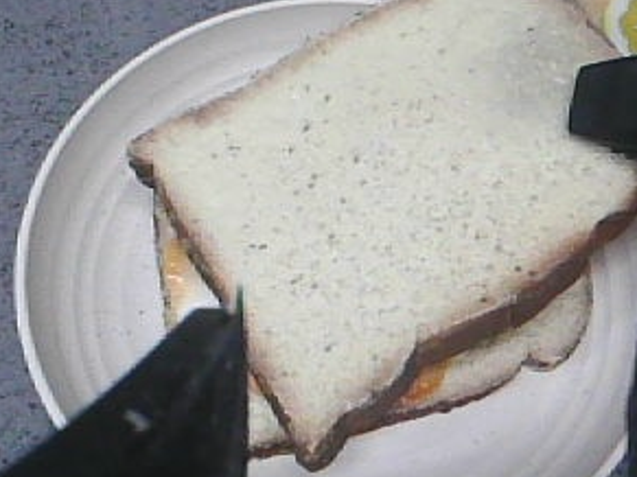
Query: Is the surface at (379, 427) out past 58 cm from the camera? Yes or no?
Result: no
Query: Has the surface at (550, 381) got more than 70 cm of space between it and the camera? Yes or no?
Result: no
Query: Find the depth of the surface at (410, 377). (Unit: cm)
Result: roughly 30.3 cm
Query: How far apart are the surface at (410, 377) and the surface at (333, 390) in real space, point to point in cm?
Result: roughly 2.3 cm
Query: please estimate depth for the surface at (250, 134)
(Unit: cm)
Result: roughly 32.8 cm
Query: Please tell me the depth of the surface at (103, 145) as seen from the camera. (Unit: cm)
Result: roughly 35.5 cm
